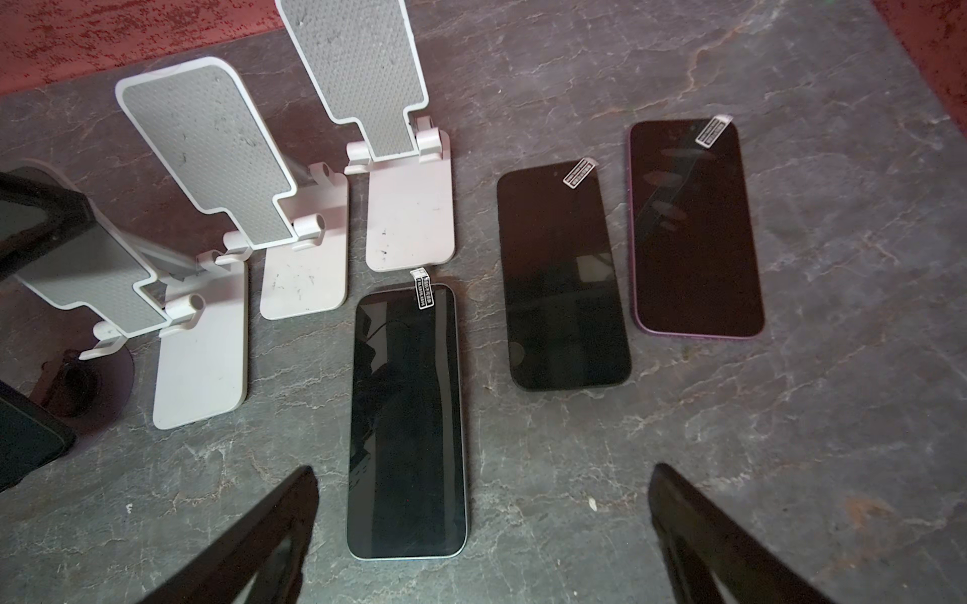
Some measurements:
Would a ruler show the black phone seen at (565, 277) as wider than 4.6in?
A) Yes B) No
=> B)
wondering how long the black phone seen at (565, 277) is
A) 8.8in B) 5.8in
=> B)
Width of the pale-edged phone seen at (408, 418) greater than 2in?
A) Yes B) No
=> A)
How long is the purple-edged phone seen at (696, 230), as best you can tell?
A) 1.7in B) 3.1in C) 0.9in D) 5.7in
=> D)
Where along the depth axis is the black phone seen at (565, 277), counting from the camera?
A) 5.6in B) 8.7in C) 13.5in D) 3.6in
=> B)
